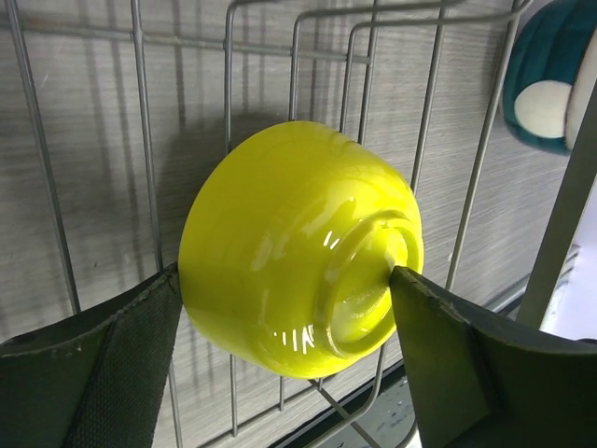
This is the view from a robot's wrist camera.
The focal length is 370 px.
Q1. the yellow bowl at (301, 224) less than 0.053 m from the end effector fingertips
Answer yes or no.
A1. Yes

